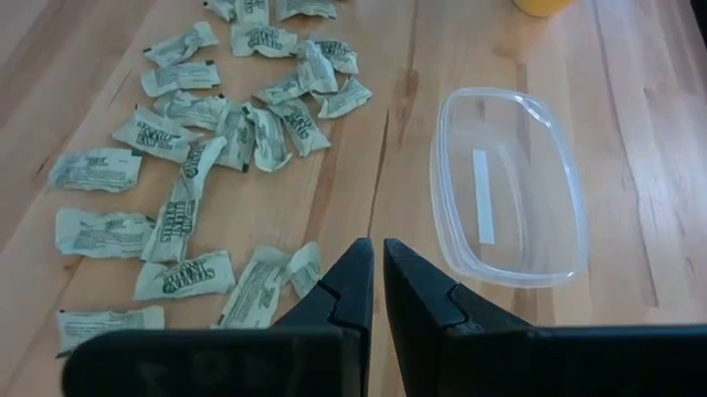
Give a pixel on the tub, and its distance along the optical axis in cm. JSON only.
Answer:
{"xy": [510, 184], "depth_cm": 29.5}

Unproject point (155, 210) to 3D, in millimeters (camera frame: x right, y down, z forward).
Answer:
(-132, 8, 240)

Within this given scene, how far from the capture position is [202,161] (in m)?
0.239

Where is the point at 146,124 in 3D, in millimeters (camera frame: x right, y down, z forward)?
(-148, -53, 257)

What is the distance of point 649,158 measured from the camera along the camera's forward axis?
331 millimetres

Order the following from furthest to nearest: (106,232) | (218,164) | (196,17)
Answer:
(196,17) → (218,164) → (106,232)

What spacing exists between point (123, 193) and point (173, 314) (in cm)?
9.1

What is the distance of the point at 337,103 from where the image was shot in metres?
0.294

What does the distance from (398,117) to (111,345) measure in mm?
289

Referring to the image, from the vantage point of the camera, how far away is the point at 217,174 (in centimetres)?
25.8

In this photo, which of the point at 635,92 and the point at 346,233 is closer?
the point at 346,233

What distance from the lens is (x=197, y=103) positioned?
27.0 centimetres

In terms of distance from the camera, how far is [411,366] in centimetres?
8.0

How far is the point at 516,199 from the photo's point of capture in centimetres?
29.0

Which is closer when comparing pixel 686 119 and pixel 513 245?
pixel 513 245

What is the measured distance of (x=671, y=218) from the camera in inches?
12.06

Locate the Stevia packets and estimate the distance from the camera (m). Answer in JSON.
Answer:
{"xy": [221, 121], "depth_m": 0.269}

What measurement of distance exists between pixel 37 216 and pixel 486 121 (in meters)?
0.342

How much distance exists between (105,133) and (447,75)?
0.935 ft
